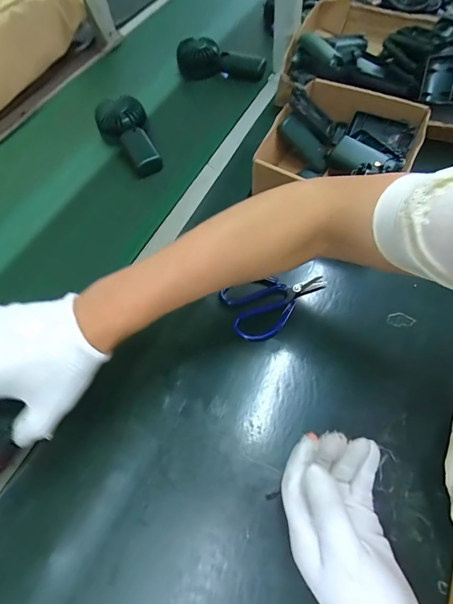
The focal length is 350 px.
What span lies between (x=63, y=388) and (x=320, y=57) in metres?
0.638

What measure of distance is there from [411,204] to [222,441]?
0.873 feet

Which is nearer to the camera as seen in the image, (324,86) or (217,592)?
(217,592)

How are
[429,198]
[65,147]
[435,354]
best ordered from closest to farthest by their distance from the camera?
[429,198] < [435,354] < [65,147]

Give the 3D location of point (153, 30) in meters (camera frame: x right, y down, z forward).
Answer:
(-0.157, -0.582, 0.739)

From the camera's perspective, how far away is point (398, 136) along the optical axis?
1.674 ft

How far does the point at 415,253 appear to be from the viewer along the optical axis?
23.7cm

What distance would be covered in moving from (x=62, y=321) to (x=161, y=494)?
0.616ft

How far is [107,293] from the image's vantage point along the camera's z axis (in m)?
0.279

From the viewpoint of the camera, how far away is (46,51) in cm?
71.6

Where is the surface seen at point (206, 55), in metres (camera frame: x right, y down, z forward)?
(-0.039, -0.484, 0.678)

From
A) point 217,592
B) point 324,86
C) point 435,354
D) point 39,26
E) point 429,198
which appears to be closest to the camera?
point 429,198

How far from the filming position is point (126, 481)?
1.090 ft

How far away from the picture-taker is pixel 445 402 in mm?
410

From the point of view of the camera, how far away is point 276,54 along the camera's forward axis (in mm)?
660

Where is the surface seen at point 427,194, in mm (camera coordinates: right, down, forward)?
(136, -72, 233)

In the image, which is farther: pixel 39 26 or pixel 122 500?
pixel 39 26

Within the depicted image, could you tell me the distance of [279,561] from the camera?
297 millimetres

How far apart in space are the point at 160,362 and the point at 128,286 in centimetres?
12.3

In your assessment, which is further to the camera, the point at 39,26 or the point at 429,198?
the point at 39,26

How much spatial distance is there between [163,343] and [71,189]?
0.399 meters

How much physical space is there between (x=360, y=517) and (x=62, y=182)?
0.648 metres

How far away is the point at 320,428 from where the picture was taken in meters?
0.347
